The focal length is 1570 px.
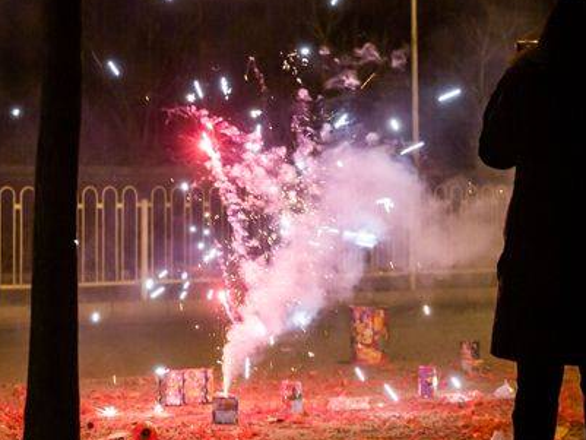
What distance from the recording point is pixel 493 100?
5179 millimetres

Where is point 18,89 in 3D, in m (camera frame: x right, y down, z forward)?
(-6.44, -3.05, 36.98)

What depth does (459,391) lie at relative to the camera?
10379 millimetres

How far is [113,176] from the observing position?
996 inches

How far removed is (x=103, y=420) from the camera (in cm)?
896

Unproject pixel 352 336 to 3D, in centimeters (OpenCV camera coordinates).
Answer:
(47, 92, 1235)

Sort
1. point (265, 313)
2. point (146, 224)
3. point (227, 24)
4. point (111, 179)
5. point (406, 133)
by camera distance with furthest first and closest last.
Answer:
point (227, 24)
point (406, 133)
point (111, 179)
point (146, 224)
point (265, 313)

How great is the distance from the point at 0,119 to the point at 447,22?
49.4 ft

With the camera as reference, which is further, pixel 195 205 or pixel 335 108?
pixel 335 108

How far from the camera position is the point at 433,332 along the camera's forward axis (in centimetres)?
1559

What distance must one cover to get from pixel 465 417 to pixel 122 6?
28.8m

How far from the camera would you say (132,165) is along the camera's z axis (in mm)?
31710

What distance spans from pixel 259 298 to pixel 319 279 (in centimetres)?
178

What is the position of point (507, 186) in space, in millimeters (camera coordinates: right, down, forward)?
(3372, -527, 24635)

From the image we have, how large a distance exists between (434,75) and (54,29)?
41.9 metres

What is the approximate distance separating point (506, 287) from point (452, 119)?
134 ft

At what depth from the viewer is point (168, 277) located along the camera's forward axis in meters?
20.9

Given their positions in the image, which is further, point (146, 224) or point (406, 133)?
point (406, 133)

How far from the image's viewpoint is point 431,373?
10.2m

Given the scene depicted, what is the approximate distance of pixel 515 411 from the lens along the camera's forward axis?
512 centimetres

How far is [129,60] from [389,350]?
23884 mm

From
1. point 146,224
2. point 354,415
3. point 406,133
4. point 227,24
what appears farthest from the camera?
point 227,24

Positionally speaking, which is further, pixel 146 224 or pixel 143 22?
pixel 143 22
